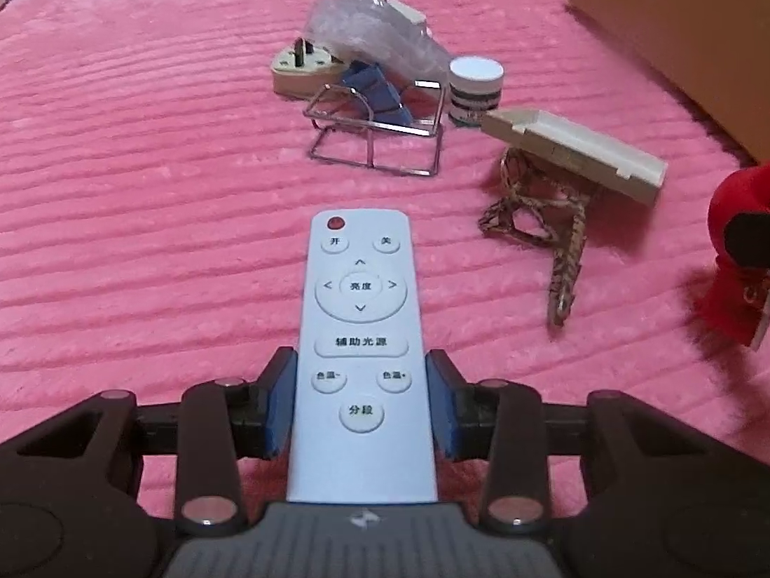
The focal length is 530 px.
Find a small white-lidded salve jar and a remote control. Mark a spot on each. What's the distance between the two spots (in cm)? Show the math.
Small white-lidded salve jar: at (476, 78), depth ≈ 27.3 cm
Remote control: at (363, 419), depth ≈ 13.3 cm
Difference across the image ≈ 14.7 cm
Depth difference = 27.3 - 13.3 = 14.0 cm
Straight-line distance = √(difference across the image² + depth difference²) = √(14.7² + 14.0²) = 20.3 cm
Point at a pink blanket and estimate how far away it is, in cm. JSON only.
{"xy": [71, 198], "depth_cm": 24.4}
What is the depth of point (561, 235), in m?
0.223
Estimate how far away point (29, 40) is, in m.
0.410
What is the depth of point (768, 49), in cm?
22.9
